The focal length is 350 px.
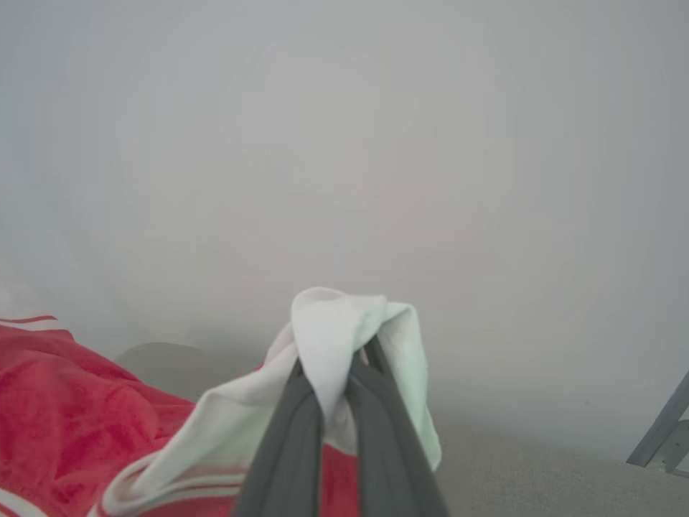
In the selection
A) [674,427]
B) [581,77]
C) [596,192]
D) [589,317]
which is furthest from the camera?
[674,427]

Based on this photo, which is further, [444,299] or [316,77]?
[444,299]

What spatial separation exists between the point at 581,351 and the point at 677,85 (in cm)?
36.6

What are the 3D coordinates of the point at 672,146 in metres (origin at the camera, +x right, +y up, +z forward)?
(0.340, 0.116, 0.371)

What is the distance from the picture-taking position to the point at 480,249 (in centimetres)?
50.3

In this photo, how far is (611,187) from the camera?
1.346ft

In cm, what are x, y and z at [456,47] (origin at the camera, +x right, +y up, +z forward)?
(11.8, 22.4, 38.0)

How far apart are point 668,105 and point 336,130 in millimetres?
354

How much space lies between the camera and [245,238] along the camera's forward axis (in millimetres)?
639

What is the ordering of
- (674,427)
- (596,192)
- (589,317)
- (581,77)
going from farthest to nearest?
(674,427), (589,317), (596,192), (581,77)

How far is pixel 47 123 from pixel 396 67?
2.188ft

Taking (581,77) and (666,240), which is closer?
(581,77)

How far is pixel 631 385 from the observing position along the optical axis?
542 millimetres

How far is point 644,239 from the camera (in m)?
0.429

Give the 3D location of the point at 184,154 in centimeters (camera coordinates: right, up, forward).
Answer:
(-26.2, 17.1, 57.5)

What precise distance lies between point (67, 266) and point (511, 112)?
3.453 ft

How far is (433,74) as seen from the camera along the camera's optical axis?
40.0 cm

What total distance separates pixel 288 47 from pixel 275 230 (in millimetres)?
278

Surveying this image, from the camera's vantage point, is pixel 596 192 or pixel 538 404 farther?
pixel 538 404

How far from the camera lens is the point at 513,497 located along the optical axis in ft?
1.392

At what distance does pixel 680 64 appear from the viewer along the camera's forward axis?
0.332 m

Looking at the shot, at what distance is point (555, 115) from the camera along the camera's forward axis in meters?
0.389

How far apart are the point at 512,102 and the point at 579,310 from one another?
305 mm
